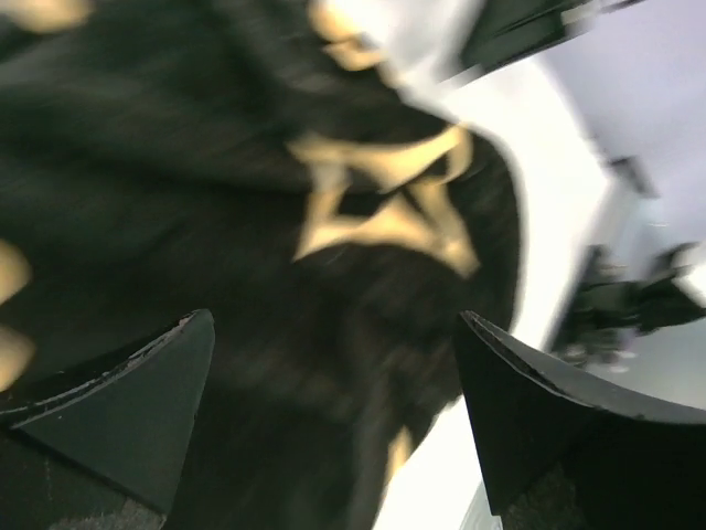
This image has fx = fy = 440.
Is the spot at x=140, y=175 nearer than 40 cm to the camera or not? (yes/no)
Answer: Yes.
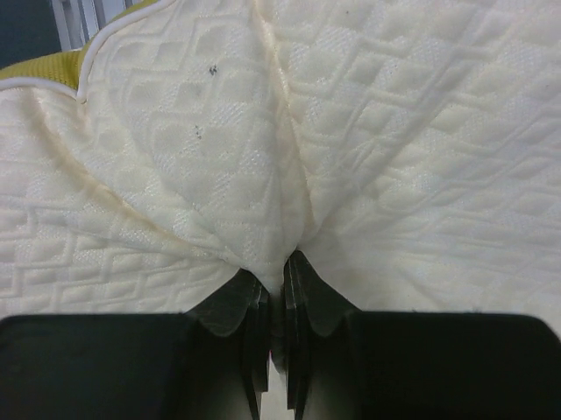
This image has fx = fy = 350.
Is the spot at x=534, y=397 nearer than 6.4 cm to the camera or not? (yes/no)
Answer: Yes.
